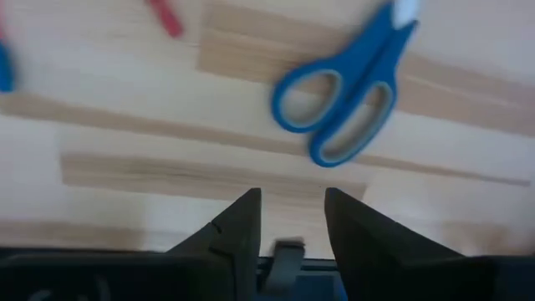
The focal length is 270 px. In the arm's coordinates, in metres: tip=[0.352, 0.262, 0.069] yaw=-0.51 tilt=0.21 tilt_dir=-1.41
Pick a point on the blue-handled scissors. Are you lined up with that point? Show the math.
Blue-handled scissors: pixel (343, 99)
Spot straight below the gripper: (268, 122)
Error right in the picture ≈ 0.045 m
Error up in the picture ≈ 0.015 m
Picture right, in the arm's axes = (cos(yaw), sin(yaw)) = (cos(-0.51), sin(-0.51)) = (0.873, -0.488)
Picture up, in the arm's axes = (-sin(yaw), cos(yaw)) = (0.488, 0.873)
Move = error right × picture right + error up × picture up = 0.045 × (0.873, -0.488) + 0.015 × (0.488, 0.873) = (0.047, -0.009) m
New position = tip + move = (0.352, 0.262) + (0.047, -0.009) = (0.399, 0.253) m
Length of the move = √(0.047² + (-0.009)²) = 0.048 m
Lined up (within 0.02 m)? 0.048 ≥ 0.02, so no
